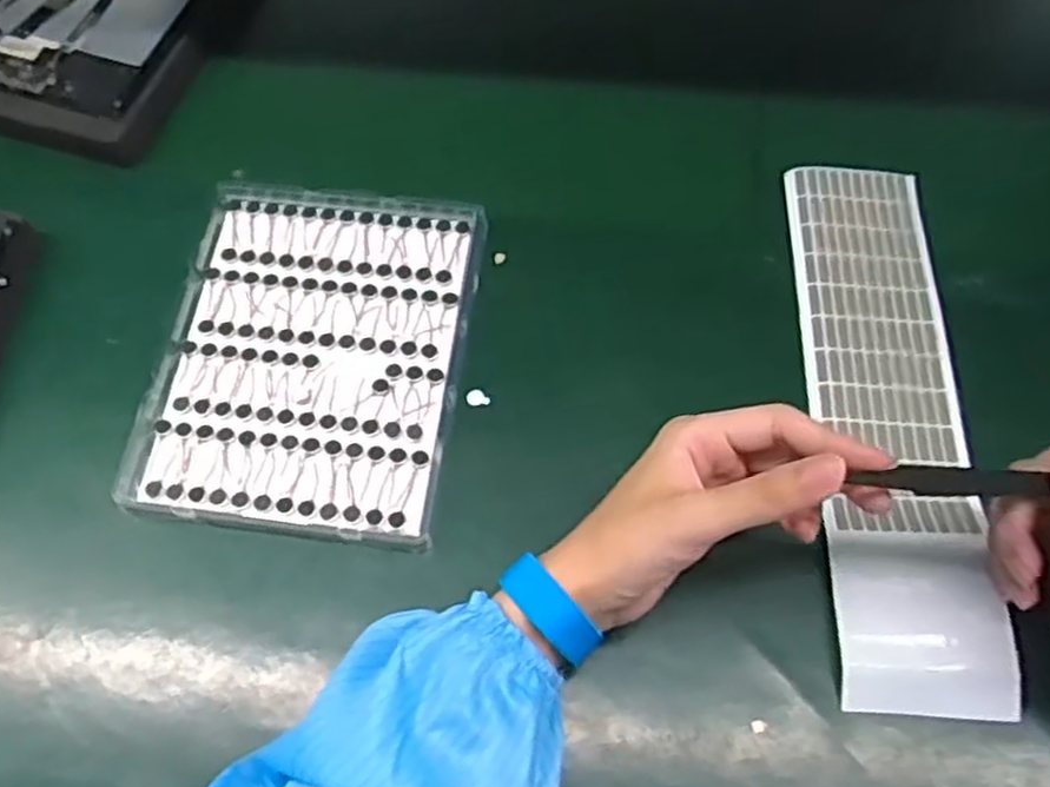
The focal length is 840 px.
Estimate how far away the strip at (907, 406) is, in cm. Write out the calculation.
Edges: (866, 168), (930, 716)
Actual span ≈ 29.6 cm
Span in pixels = √((930 - 866)² + (716 - 168)²) = 552 px
Distance from the camera = focal length × actual span / span in pixels = 840 × 29.6 / 552 = 45.0 cm
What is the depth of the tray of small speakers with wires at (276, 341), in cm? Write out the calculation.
Edges: (339, 194), (271, 530)
Actual span ≈ 19.3 cm
Span in pixels = √((339 - 271)² + (530 - 194)²) = 343 px
Distance from the camera = focal length × actual span / span in pixels = 840 × 19.3 / 343 = 47.3 cm
